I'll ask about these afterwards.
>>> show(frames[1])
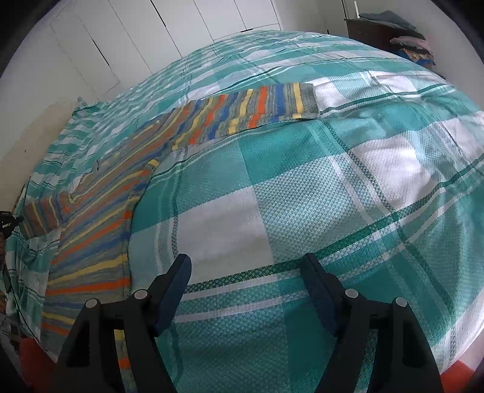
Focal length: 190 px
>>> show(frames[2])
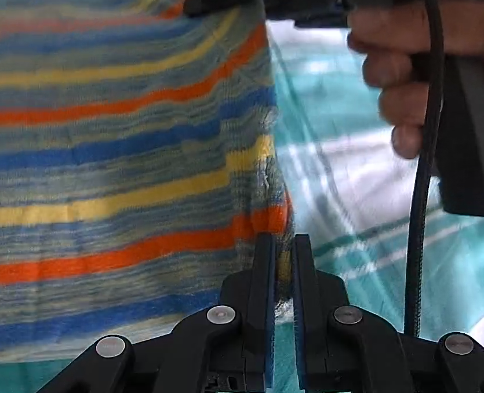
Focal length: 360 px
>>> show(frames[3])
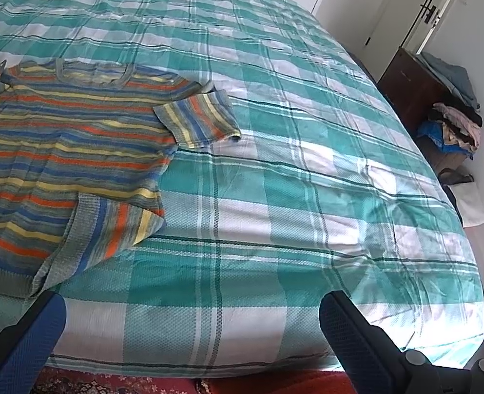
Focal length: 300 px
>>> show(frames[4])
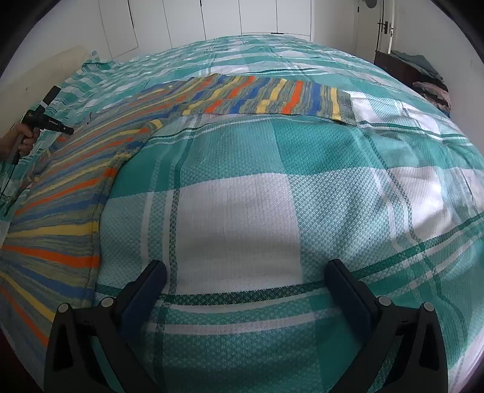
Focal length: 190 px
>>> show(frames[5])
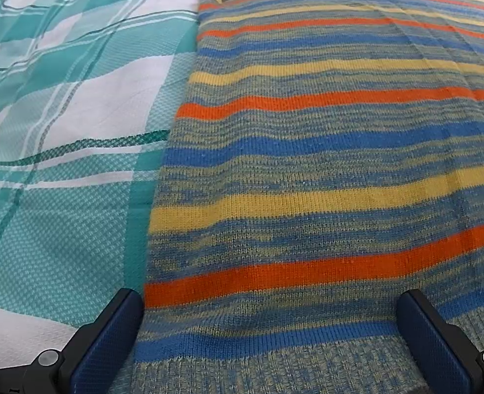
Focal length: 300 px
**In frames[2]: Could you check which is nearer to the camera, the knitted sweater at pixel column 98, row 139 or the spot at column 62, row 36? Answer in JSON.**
{"value": "knitted sweater at pixel column 98, row 139"}

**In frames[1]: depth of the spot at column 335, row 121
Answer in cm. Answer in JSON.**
{"value_cm": 17.1}

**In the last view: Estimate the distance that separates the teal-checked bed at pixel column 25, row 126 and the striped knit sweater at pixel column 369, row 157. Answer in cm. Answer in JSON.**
{"value_cm": 22.3}

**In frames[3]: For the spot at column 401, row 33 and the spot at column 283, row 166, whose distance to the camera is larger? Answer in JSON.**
{"value": "spot at column 401, row 33"}

